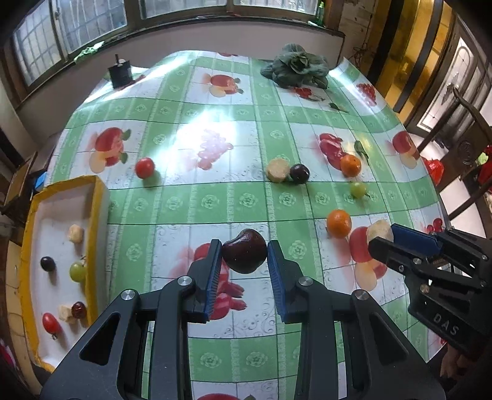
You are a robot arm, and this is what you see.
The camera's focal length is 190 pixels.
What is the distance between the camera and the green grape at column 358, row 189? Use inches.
9.5 in
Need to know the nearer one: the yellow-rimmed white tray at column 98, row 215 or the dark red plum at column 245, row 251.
the dark red plum
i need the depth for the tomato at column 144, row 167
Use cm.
24.1 cm
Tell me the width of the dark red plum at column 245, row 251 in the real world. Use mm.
28 mm
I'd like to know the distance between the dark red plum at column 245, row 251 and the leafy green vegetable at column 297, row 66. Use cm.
46.2 cm
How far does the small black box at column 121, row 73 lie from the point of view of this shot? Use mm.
299 mm
